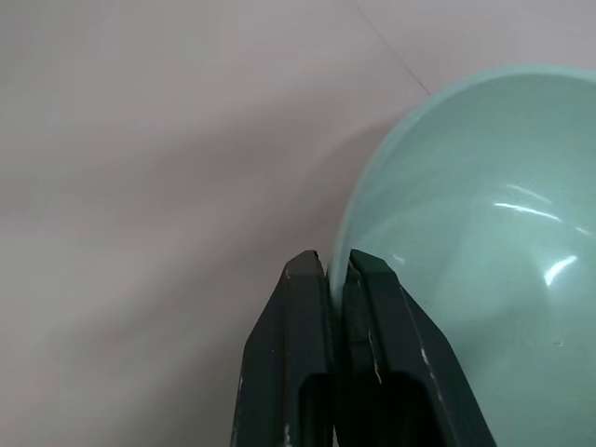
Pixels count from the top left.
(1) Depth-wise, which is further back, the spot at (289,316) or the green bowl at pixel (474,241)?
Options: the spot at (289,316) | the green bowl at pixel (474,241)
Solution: the green bowl at pixel (474,241)
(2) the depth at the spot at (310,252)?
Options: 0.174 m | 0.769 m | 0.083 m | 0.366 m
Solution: 0.083 m
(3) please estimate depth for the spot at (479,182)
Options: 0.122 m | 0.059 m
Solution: 0.122 m
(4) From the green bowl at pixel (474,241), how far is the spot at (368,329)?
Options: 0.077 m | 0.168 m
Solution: 0.077 m
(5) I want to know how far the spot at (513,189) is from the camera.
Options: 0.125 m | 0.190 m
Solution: 0.125 m
